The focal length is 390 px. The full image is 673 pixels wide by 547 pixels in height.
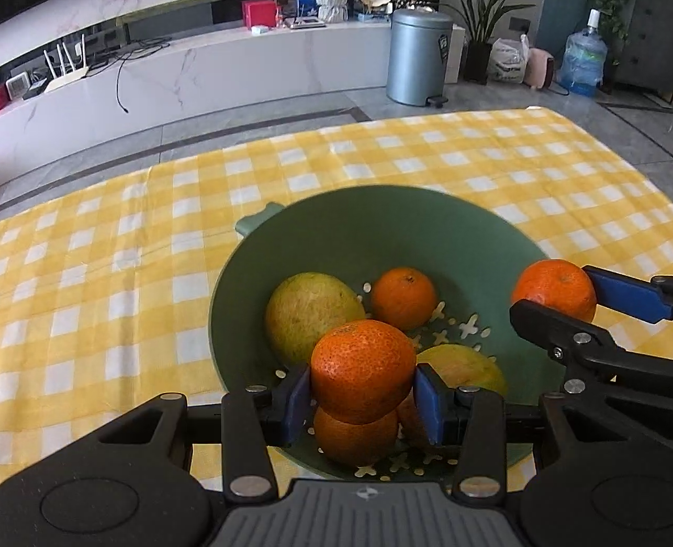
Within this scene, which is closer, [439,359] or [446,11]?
[439,359]

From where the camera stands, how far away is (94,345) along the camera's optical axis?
26.2 centimetres

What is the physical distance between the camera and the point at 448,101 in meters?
1.560

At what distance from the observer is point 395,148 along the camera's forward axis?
450 mm

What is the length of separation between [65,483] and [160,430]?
0.029m

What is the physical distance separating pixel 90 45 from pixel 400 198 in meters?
1.729

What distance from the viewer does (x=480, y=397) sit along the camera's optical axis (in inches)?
3.70

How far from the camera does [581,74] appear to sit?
1.794 metres

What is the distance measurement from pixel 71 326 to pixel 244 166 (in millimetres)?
252

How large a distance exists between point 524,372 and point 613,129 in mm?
2076

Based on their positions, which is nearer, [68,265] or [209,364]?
[209,364]

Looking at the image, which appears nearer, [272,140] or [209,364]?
[209,364]

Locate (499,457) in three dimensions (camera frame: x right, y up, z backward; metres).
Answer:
(0.032, -0.036, -0.066)

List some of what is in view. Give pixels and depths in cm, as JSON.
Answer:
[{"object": "yellow-green fruit", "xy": [311, 314], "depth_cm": 21.1}, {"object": "small loose orange", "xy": [402, 297], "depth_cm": 25.3}, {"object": "green strainer bowl", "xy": [365, 224], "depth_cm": 26.6}]

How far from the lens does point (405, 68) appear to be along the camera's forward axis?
140.9cm

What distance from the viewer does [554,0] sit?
5.545ft

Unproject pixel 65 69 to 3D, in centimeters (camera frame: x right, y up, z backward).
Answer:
(-117.6, 86.6, -119.6)

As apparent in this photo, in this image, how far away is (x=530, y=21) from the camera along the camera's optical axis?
1.798 metres
